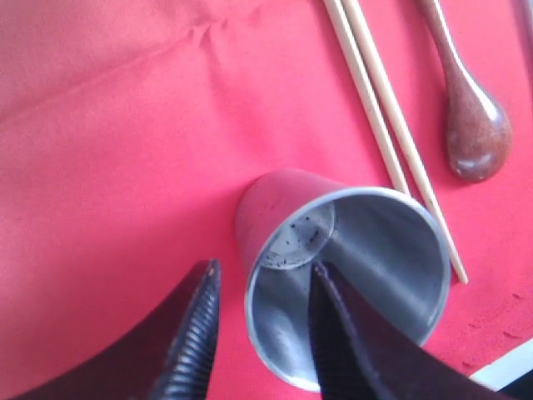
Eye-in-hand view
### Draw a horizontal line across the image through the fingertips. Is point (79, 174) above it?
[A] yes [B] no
[A] yes

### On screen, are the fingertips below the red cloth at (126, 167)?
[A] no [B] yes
[B] yes

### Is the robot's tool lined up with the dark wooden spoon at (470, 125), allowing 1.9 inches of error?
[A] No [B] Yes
[A] No

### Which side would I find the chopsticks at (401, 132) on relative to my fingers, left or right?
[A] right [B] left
[A] right

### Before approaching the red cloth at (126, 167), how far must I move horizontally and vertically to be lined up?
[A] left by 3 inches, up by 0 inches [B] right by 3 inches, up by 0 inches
[A] left by 3 inches, up by 0 inches

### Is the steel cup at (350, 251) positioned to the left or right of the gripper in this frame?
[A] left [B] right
[B] right

